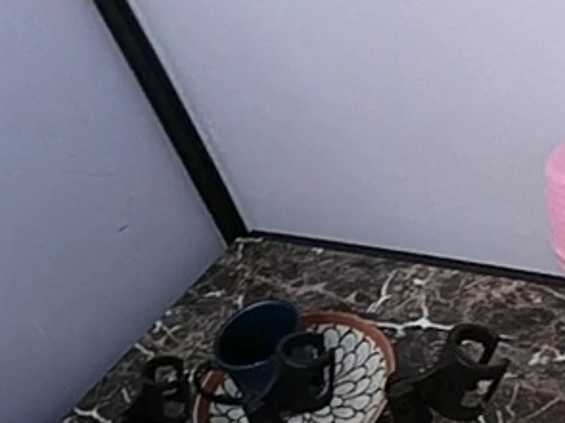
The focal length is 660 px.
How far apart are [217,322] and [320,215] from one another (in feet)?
0.654

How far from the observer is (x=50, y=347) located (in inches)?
31.45

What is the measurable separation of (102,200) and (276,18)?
34.1 cm

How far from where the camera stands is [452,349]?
35.7 centimetres

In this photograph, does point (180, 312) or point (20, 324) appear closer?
point (20, 324)

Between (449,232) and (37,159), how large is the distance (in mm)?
503

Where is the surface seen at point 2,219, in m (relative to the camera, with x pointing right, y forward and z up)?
(-0.336, 0.742, -0.006)

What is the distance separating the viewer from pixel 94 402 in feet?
2.482

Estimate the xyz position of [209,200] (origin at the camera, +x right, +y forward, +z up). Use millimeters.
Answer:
(-108, 972, 17)

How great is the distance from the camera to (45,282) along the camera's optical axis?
790mm

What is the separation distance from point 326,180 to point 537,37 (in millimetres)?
357

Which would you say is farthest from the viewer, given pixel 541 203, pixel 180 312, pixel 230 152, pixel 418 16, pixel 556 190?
pixel 230 152

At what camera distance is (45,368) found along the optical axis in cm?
79.2

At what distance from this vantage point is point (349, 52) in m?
0.673

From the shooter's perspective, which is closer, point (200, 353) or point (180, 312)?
point (200, 353)

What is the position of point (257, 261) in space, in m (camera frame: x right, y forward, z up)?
(-0.034, 0.893, -0.068)

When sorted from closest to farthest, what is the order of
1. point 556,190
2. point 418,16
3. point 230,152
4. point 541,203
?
point 556,190 < point 418,16 < point 541,203 < point 230,152

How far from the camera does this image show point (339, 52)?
0.681 m

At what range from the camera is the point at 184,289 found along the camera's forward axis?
0.968 m

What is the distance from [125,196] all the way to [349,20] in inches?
15.92

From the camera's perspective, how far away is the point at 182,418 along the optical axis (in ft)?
1.572

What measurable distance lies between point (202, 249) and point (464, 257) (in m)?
0.409

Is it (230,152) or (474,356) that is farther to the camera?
(230,152)
